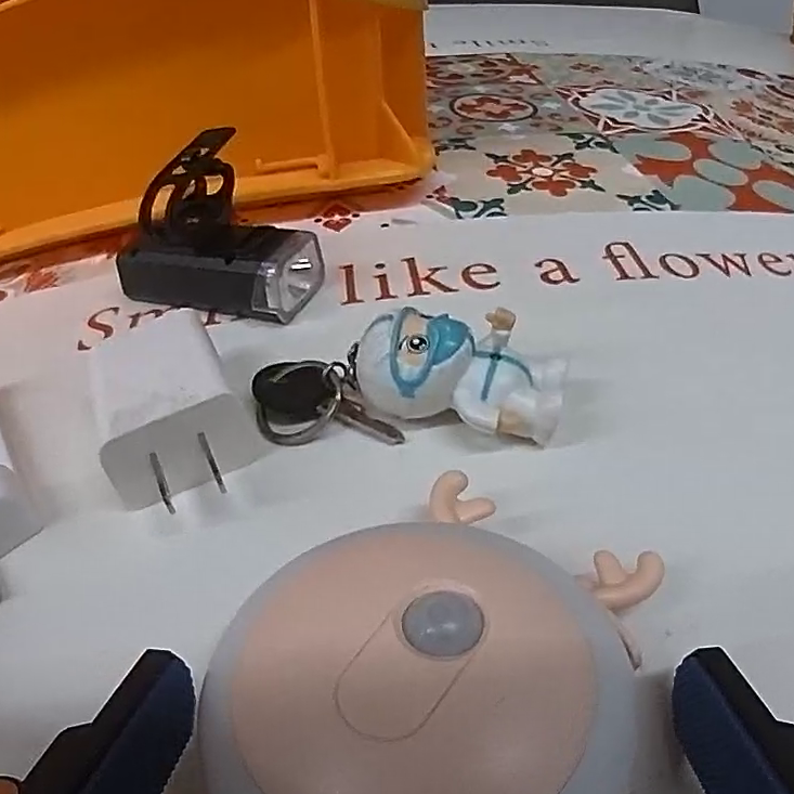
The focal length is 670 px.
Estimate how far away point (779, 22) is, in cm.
104.1
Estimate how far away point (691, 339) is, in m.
0.192
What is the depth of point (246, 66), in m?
0.209
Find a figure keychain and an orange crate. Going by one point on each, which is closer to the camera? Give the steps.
Figure keychain: pixel (413, 367), depth ≈ 15.3 cm
Orange crate: pixel (70, 49), depth ≈ 18.5 cm
Depths: 15.3 < 18.5
Closer: figure keychain
